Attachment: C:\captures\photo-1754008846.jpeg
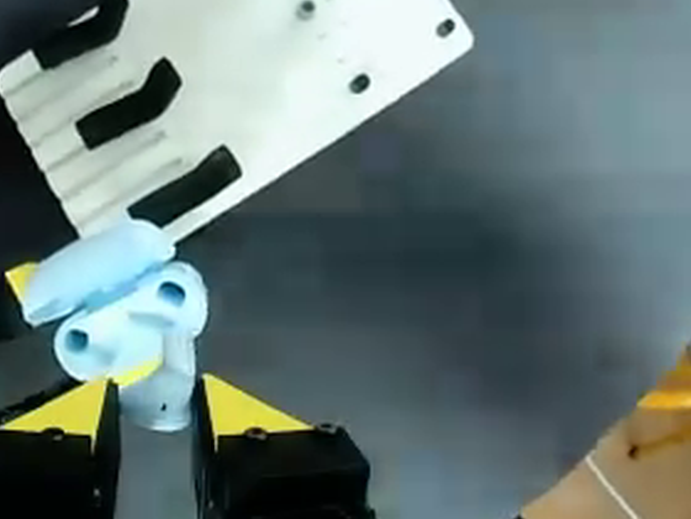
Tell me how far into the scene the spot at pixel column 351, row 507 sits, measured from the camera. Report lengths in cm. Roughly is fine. 8 cm.
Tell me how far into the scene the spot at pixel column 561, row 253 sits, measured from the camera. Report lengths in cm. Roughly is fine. 38 cm.
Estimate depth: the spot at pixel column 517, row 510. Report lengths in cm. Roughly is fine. 38 cm.
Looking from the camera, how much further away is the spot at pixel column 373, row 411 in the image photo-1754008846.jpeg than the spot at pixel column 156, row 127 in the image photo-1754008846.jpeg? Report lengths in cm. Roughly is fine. 5 cm.
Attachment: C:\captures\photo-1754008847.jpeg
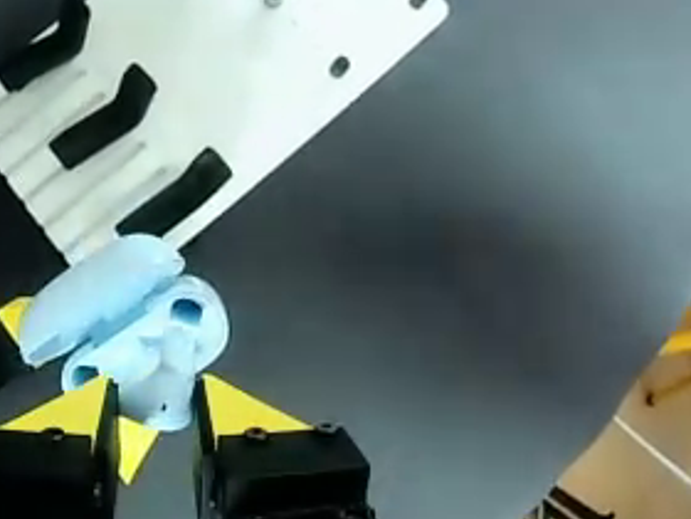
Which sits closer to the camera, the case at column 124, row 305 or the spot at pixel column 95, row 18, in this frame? The case at column 124, row 305.
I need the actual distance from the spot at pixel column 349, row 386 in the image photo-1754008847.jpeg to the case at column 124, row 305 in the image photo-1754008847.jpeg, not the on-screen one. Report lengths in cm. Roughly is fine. 22 cm.
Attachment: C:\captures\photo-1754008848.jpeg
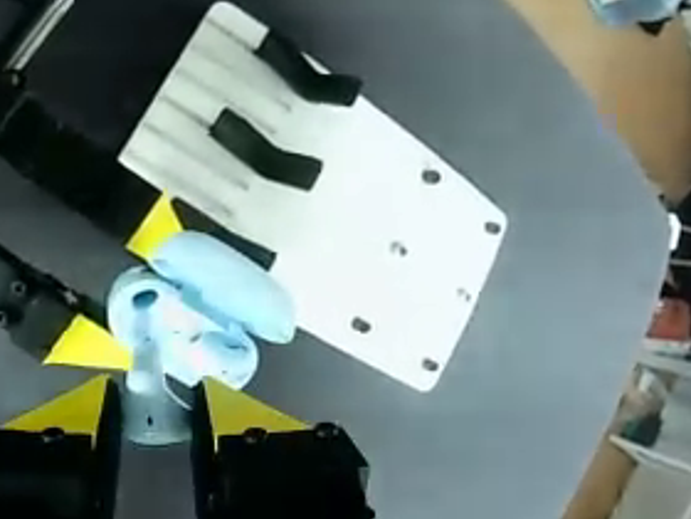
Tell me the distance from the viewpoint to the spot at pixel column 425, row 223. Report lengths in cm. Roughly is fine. 40 cm.
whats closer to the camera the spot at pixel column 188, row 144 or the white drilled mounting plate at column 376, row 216 The spot at pixel column 188, row 144.
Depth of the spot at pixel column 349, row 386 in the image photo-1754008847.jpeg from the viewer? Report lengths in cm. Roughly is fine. 32 cm.
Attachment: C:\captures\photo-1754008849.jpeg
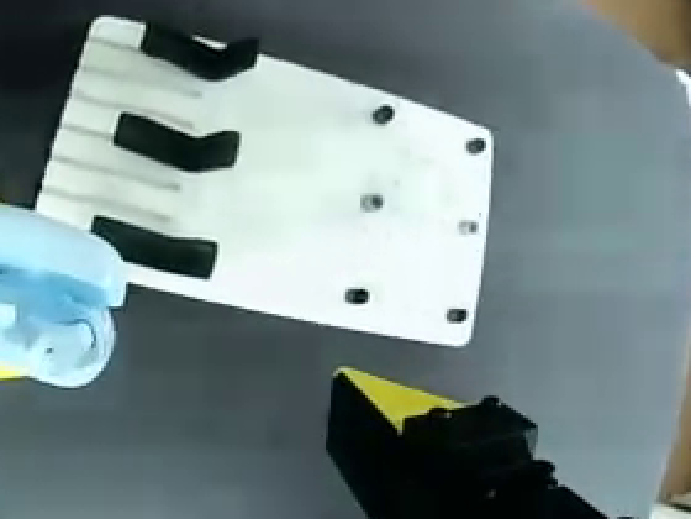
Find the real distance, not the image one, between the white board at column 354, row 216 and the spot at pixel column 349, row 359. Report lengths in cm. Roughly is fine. 9 cm.
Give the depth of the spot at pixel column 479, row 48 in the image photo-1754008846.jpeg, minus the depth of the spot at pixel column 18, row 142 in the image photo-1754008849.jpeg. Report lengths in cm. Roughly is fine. 9 cm.
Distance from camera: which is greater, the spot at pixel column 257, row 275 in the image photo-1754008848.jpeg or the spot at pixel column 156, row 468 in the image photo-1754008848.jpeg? The spot at pixel column 156, row 468 in the image photo-1754008848.jpeg.
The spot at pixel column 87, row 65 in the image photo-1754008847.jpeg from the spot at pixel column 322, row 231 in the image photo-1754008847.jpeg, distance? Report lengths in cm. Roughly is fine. 17 cm.
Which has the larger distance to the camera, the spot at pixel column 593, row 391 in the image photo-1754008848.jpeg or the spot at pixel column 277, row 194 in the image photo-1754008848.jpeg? The spot at pixel column 593, row 391 in the image photo-1754008848.jpeg.
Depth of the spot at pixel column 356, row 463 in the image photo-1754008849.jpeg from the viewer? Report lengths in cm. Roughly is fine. 10 cm.
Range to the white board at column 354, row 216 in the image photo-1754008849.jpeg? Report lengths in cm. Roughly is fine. 33 cm.
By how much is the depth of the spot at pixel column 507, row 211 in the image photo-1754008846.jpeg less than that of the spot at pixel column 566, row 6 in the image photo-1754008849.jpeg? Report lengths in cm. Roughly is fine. 10 cm.
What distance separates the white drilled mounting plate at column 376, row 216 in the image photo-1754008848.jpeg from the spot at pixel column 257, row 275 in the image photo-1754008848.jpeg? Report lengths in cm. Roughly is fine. 23 cm.
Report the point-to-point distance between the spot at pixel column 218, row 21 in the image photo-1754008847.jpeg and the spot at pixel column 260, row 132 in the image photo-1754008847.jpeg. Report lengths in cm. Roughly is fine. 8 cm.
